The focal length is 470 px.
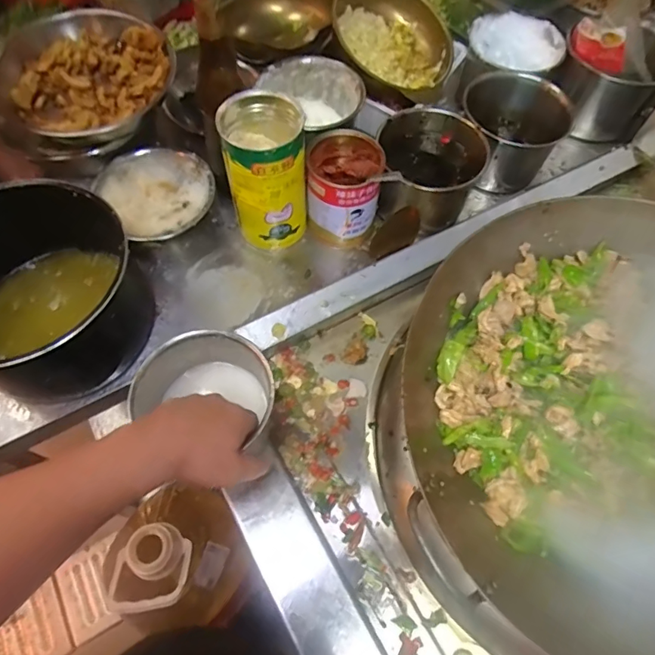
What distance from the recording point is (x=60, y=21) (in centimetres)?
61.7

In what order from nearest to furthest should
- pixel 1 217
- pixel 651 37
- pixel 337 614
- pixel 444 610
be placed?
pixel 337 614, pixel 444 610, pixel 1 217, pixel 651 37

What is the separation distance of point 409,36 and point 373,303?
17.96 inches

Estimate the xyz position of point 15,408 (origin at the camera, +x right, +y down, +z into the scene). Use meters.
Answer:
(-0.386, 0.100, 0.579)

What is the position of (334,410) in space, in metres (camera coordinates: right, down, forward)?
(0.010, 0.107, 0.608)

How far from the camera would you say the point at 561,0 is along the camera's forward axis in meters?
0.78

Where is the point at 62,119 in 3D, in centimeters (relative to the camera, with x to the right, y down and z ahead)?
(-36.2, -28.4, 63.9)

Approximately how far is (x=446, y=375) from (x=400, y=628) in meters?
0.28

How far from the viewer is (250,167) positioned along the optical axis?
21.03 inches

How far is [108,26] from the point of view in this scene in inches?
25.54

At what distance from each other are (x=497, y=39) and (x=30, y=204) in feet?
2.37

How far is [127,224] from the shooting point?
633 mm

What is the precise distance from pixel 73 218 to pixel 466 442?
0.61 meters

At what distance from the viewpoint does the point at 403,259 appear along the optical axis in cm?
66.2

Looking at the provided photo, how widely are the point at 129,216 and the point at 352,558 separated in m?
0.52

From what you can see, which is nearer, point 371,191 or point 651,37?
point 371,191

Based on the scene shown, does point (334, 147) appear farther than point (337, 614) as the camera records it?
Yes

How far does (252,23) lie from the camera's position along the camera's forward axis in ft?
2.49

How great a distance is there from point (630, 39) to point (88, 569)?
154.9 cm

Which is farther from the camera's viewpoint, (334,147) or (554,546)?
(334,147)

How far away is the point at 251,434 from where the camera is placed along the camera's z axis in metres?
0.45

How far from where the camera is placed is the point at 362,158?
623 mm

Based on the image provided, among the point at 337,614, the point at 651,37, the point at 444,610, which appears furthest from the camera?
the point at 651,37
